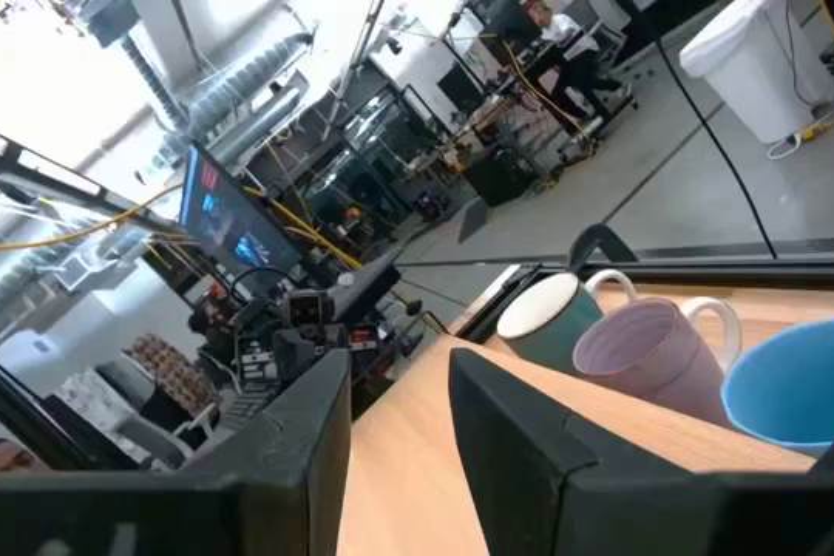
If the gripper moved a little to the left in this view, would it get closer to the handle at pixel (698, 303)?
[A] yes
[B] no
[B] no
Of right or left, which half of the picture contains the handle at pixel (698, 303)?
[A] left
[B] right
[B] right
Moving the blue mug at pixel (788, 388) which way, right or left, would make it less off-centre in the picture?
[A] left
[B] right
[A] left
